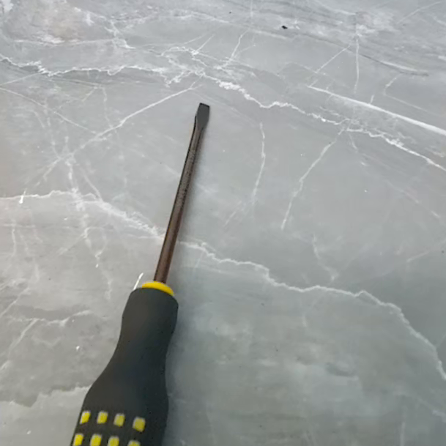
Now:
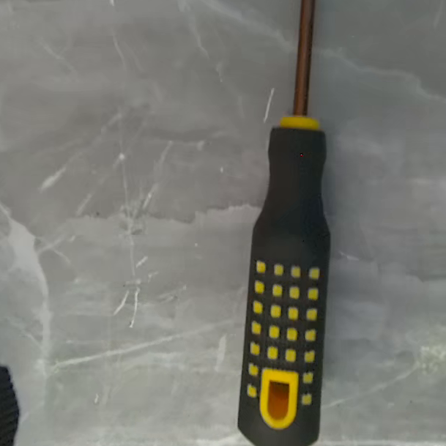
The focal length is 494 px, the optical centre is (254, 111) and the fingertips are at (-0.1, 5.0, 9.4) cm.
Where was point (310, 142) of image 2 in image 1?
[162, 302]
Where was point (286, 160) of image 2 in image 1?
[135, 317]
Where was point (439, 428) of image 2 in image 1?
out of view
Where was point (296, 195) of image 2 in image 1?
[138, 341]
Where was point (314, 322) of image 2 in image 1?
out of view
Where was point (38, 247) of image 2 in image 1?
out of view
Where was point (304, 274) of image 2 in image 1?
[127, 424]
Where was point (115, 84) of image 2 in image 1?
[0, 266]
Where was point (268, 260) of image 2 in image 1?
[94, 409]
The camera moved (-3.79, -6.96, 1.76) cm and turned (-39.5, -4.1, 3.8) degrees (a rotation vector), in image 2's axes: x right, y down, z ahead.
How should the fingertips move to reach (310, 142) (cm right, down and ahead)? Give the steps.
Match in image 1: (162, 302)
Lens distortion: small
Corrected for the turn = (162, 302) rotated by (39.5, 4.1, -3.8) degrees = (202, -49)
Parallax in y = -49 - 142 = -191 px
Pixels from centre = -49 - 111 = -160 px
Depth = (focal length * move down - pixels from centre * move ahead) / parallax = (494 * (-6.96) - (-160) * 1.76) / (-191) = (-3438.24 - (-281.6)) / (-191) = -3156.64 / (-191) = 16.5 cm
Right of the camera = (x - centre x) * depth / focal length = (310 - 254) * 16.5 / 494 = 1.9 cm
Down from the camera = (y - centre y) * depth / focal length = (142 - 111) * 16.5 / 494 = 1.0 cm
Offset = (right, down, depth) - fingertips = (1.9, 1.0, 16.5) - (-0.1, 5.0, 9.4) = (2.0, -4.0, 7.1) cm
Between the fingers? no
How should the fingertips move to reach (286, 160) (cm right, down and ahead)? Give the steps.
Match in image 1: (135, 317)
Lens distortion: small
Corrected for the turn = (135, 317) rotated by (39.5, 4.1, -3.8) degrees = (179, -33)
Parallax in y = -33 - 160 = -193 px
Pixels from centre = -33 - 111 = -144 px
Depth = (focal length * move down - pixels from centre * move ahead) / parallax = (494 * (-6.96) - (-144) * 1.76) / (-193) = (-3438.24 - (-253.44)) / (-193) = -3184.8 / (-193) = 16.5 cm
Right of the camera = (x - centre x) * depth / focal length = (286 - 254) * 16.5 / 494 = 1.1 cm
Down from the camera = (y - centre y) * depth / focal length = (160 - 111) * 16.5 / 494 = 1.6 cm
Offset = (right, down, depth) - fingertips = (1.1, 1.6, 16.5) - (-0.1, 5.0, 9.4) = (1.2, -3.4, 7.1) cm
Between the fingers? no
